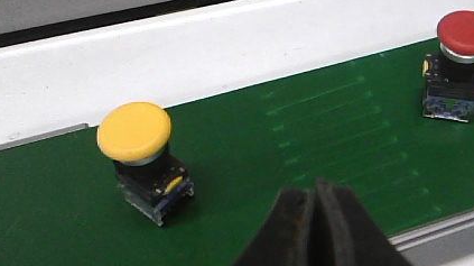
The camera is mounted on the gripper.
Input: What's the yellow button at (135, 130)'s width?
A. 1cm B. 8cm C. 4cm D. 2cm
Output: C
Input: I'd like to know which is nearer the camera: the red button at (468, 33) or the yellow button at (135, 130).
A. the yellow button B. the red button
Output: A
